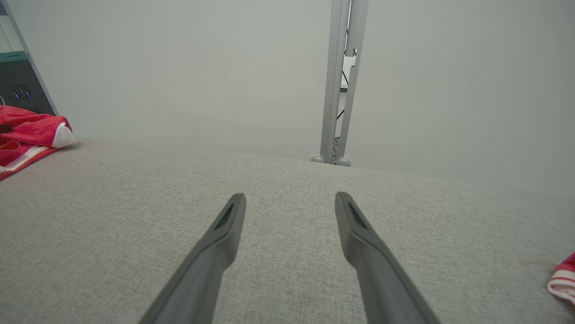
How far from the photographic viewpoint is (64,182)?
0.26m

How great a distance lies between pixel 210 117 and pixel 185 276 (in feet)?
2.12

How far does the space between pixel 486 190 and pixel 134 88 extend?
2.841 feet

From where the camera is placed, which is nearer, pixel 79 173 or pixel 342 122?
pixel 79 173

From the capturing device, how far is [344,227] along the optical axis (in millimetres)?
87

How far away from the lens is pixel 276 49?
524 mm

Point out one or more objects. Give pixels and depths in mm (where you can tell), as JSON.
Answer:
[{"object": "garment", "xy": [31, 130]}, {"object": "metal post", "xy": [336, 81], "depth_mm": 529}]

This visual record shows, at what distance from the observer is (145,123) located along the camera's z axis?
2.398 feet

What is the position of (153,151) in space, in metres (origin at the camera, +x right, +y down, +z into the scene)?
(-0.210, -0.016, 0.355)

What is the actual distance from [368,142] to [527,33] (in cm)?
36.3

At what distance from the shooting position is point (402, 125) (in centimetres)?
53.3

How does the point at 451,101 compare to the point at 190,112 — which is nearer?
the point at 451,101

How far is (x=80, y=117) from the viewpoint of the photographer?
2.613ft

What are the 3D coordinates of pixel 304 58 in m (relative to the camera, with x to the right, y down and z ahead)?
(0.046, -0.242, 0.519)

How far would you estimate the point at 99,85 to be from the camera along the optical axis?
0.70 metres

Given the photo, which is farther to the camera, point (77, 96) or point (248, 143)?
point (77, 96)

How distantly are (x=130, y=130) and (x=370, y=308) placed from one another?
35.66 inches

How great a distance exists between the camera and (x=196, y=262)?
0.07m
